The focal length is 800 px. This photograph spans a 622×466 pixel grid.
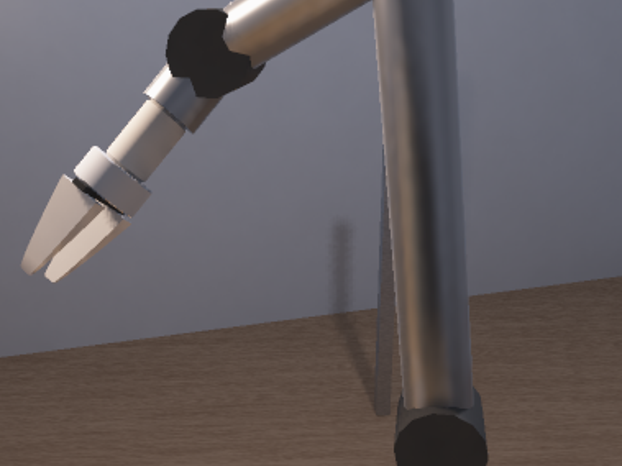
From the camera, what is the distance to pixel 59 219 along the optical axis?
2.170 ft

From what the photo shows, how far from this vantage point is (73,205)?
25.94 inches

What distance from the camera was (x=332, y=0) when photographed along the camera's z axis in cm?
60.2

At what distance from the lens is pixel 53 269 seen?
2.332ft

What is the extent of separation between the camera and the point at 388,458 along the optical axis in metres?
2.632

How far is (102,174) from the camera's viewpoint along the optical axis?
2.179ft

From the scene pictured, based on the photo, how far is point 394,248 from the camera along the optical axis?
0.626 meters

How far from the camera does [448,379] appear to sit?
0.633m
